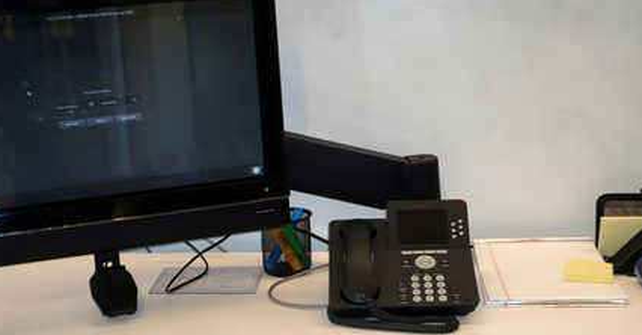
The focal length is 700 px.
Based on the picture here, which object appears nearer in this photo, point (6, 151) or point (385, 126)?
point (6, 151)

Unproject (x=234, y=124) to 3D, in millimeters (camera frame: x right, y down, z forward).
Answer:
(-148, -74, 1187)

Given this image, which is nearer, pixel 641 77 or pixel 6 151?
pixel 6 151

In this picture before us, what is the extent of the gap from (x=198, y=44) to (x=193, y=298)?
45 cm

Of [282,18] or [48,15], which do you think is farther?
[282,18]

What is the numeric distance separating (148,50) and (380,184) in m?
0.51

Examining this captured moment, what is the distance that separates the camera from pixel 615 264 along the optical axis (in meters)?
1.31

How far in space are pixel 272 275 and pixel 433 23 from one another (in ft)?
2.02

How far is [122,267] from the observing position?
124 centimetres

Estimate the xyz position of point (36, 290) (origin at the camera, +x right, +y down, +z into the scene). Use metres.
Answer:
(-0.54, 0.23, 1.31)

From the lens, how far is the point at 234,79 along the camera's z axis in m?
1.17

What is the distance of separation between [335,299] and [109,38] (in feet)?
1.83

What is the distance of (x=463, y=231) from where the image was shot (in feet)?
3.98

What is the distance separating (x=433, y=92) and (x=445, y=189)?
0.22m

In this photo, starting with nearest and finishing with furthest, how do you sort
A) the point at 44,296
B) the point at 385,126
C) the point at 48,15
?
the point at 48,15 < the point at 44,296 < the point at 385,126

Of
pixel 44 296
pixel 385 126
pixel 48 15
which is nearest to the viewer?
pixel 48 15

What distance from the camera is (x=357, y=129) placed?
1521 millimetres

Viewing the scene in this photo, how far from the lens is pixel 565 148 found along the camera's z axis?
1.50m

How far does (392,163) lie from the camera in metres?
1.36

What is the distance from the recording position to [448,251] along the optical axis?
120 centimetres

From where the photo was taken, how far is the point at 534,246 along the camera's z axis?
1.40 metres

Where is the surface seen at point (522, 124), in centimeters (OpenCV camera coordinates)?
(43, -9, 149)

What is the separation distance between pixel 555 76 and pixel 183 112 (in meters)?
0.79
